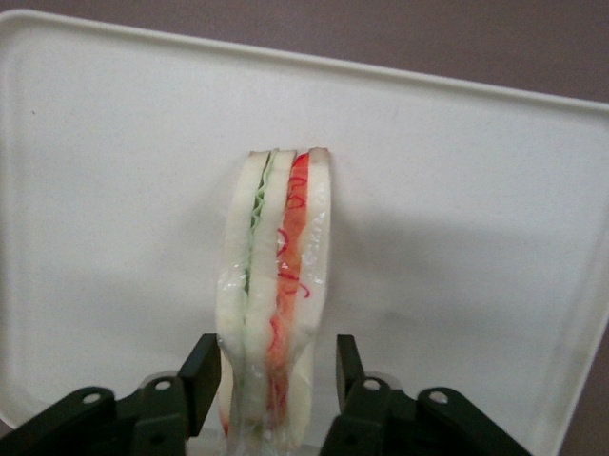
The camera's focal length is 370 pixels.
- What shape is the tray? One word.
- Rectangular
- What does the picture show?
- A plastic-wrapped sandwich with green and red fillings lies on a white tray between two black gripper fingers.
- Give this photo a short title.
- Gripper at a Wrapped Sandwich
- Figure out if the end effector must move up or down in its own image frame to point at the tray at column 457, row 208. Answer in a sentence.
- In the wrist camera image, pointing straight at the tray at column 457, row 208 requires the gripper to move up.
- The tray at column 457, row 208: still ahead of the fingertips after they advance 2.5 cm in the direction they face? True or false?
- True.
